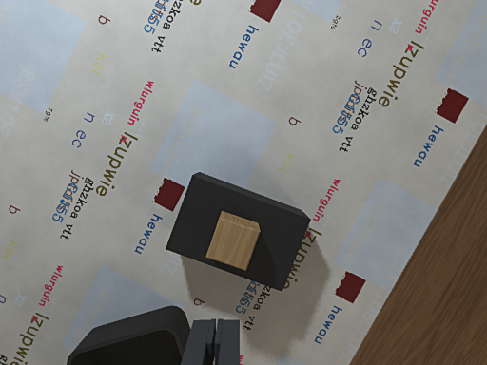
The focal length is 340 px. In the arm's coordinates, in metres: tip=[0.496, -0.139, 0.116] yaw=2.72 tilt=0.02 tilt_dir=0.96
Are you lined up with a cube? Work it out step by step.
Cube: at (233, 240)
Spot straight below the gripper: (229, 238)
Offset right in the picture ≈ 0.003 m
Offset up in the picture ≈ -0.002 m
Picture right, in the arm's axes = (cos(yaw), sin(yaw)) = (cos(2.72), sin(2.72)) = (-0.912, 0.409)
Picture up, in the arm's axes = (-sin(yaw), cos(yaw)) = (-0.409, -0.912)
Move = offset right × picture right + offset up × picture up = 0.003 × (-0.912, 0.409) + (-0.002) × (-0.409, -0.912) = (-0.002, 0.003) m
New position = tip + move = (0.496, -0.139) + (-0.002, 0.003) = (0.494, -0.136) m
Distance to move = √((-0.002)² + 0.003²) = 0.004 m
Lined up (within 0.02 m)? 0.004 < 0.02, so yes
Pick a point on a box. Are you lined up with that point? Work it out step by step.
Box: at (268, 216)
Spot straight below the gripper: (229, 238)
Offset right in the picture ≈ 0.038 m
Offset up in the picture ≈ 0.013 m
Picture right, in the arm's axes = (cos(yaw), sin(yaw)) = (cos(2.72), sin(2.72)) = (-0.912, 0.409)
Picture up, in the arm's axes = (-sin(yaw), cos(yaw)) = (-0.409, -0.912)
Move = offset right × picture right + offset up × picture up = 0.038 × (-0.912, 0.409) + 0.013 × (-0.409, -0.912) = (-0.040, 0.004) m
New position = tip + move = (0.496, -0.139) + (-0.040, 0.004) = (0.456, -0.135) m
Distance to move = √((-0.040)² + 0.004²) = 0.040 m
Lined up (within 0.02 m)? 0.040 ≥ 0.02, so no
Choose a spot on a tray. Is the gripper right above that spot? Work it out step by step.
Tray: at (138, 347)
Spot straight below the gripper: (229, 238)
Offset right in the picture ≈ -0.115 m
Offset up in the picture ≈ -0.158 m
Picture right, in the arm's axes = (cos(yaw), sin(yaw)) = (cos(2.72), sin(2.72)) = (-0.912, 0.409)
Picture up, in the arm's axes = (-sin(yaw), cos(yaw)) = (-0.409, -0.912)
Move = offset right × picture right + offset up × picture up = -0.115 × (-0.912, 0.409) + (-0.158) × (-0.409, -0.912) = (0.170, 0.097) m
New position = tip + move = (0.496, -0.139) + (0.170, 0.097) = (0.666, -0.042) m
Distance to move = √(0.170² + 0.097²) = 0.196 m
Lined up (within 0.02 m)? 0.196 ≥ 0.02, so no
